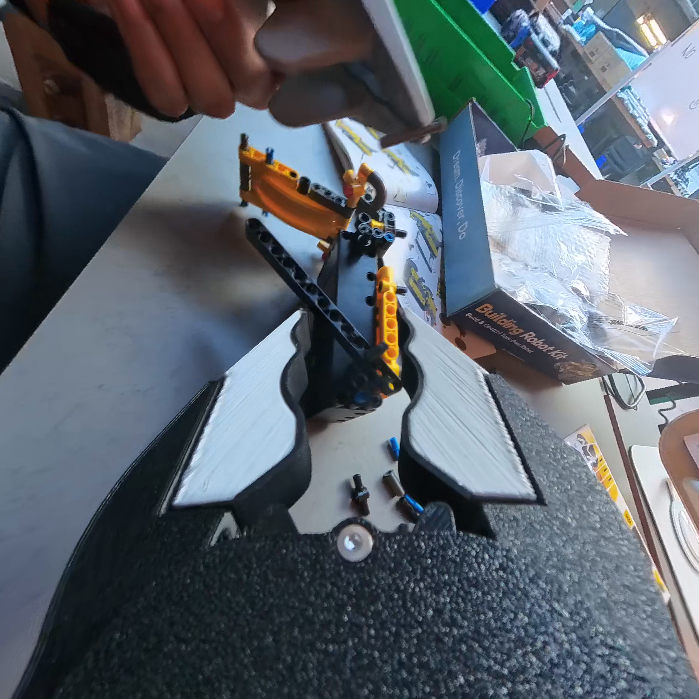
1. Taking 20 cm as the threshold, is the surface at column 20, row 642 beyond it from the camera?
no
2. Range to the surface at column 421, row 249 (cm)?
about 32.1 cm
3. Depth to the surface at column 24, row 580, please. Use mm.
about 118 mm
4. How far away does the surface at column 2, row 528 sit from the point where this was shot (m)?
about 0.120 m
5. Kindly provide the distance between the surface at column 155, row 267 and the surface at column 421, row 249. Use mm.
about 240 mm
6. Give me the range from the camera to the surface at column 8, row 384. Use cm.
about 13.4 cm
